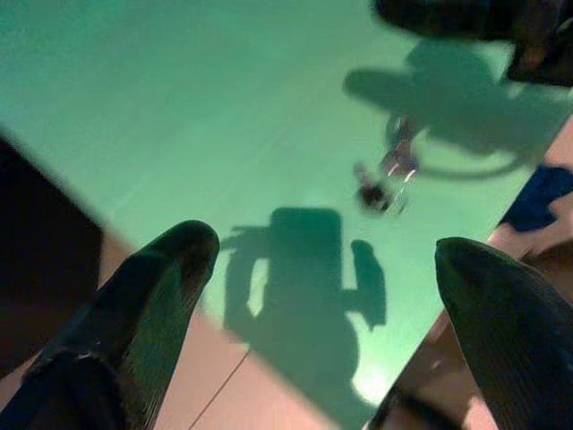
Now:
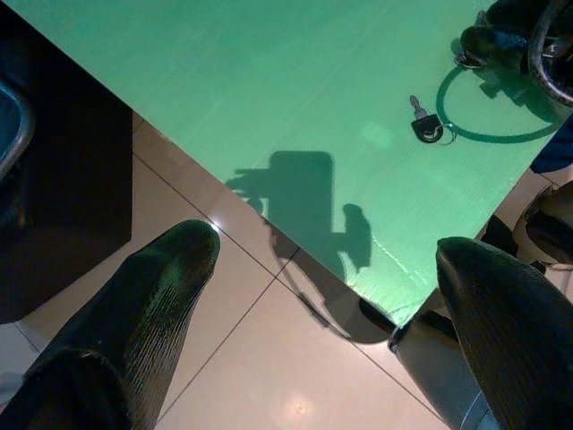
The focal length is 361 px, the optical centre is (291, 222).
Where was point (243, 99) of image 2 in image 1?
[175, 167]
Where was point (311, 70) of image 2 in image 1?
[249, 135]
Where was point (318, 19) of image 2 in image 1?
[259, 83]
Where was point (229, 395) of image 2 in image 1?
out of view
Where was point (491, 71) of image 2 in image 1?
[440, 134]
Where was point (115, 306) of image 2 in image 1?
on the gripper
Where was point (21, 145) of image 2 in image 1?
out of view
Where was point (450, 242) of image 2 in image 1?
on the gripper
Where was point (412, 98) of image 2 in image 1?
[358, 163]
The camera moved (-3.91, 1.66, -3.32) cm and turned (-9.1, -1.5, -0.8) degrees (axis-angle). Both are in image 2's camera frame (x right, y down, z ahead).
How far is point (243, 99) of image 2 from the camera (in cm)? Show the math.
Match in image 1: (175, 167)
Lens distortion: small
Without the rotation = (175, 167) rotated by (9.1, 1.5, 0.8) degrees = (182, 105)
Shift in x = 182 − 243 = -61 px
Pixels from centre = 182 − 291 = -109 px
Depth = (focal length × move right − pixels from centre × move ahead) ÷ shift = (361 × (-3.91) − (-109) × (-3.32)) ÷ (-61) = (-1411.51 − 361.88) ÷ (-61) = -1773.39 ÷ (-61) = 29.1 cm
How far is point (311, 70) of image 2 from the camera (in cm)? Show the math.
Match in image 1: (249, 135)
Lens distortion: small
Without the rotation = (249, 135) rotated by (9.1, 1.5, 0.8) degrees = (258, 71)
Shift in x = 258 − 311 = -53 px
Pixels from centre = 258 − 291 = -33 px
Depth = (focal length × move right − pixels from centre × move ahead) ÷ shift = (361 × (-3.91) − (-33) × (-3.32)) ÷ (-53) = (-1411.51 − 109.56) ÷ (-53) = -1521.07 ÷ (-53) = 28.7 cm
